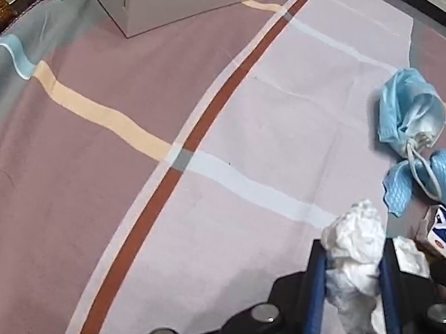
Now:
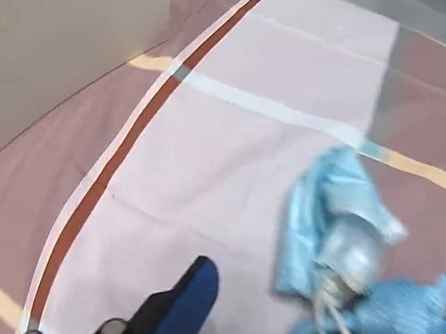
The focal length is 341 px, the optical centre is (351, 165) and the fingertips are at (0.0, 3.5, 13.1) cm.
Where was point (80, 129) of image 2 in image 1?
[219, 32]
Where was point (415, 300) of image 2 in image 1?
out of view
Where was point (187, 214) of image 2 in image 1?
[312, 96]
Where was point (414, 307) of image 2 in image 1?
out of view
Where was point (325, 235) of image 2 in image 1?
[406, 112]
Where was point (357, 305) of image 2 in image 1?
[432, 157]
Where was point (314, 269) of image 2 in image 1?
[401, 131]
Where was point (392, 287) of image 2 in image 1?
out of view
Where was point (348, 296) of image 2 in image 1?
[423, 152]
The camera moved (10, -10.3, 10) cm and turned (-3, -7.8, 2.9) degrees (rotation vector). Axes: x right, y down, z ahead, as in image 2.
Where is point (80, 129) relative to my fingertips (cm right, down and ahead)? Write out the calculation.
Same point in image 1: (219, 32)
Lens distortion: too large to triangulate
Estimated depth ≈ 18.0 cm
Right of the camera ≈ -18.9 cm
Down from the camera ≈ -2.5 cm
From the fingertips = (right, down, depth) - fingertips = (-18.9, -2.5, 18.0) - (0.0, 3.5, 13.1) = (-18.9, -6.0, 4.9) cm
Between the fingers? no
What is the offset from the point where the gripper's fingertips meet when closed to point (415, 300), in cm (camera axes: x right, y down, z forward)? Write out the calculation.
Same point in image 1: out of view, so can't triangulate
Estimated depth ≈ 17.2 cm
Right of the camera ≈ 3.4 cm
Down from the camera ≈ 7.3 cm
From the fingertips = (right, down, depth) - fingertips = (3.4, 7.3, 17.2) - (0.0, 3.5, 13.1) = (3.4, 3.8, 4.1) cm
Between the fingers? no
